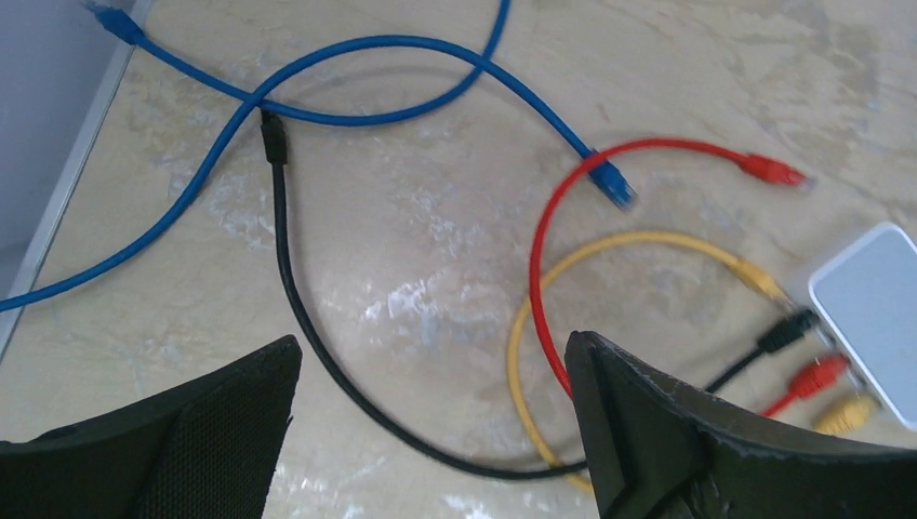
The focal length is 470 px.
the yellow plug at (851, 410) ahead of fingertips along the tool axis - 3.2 centimeters
the yellow plug at (851, 410) sideways correction - 23.0 centimeters to the right
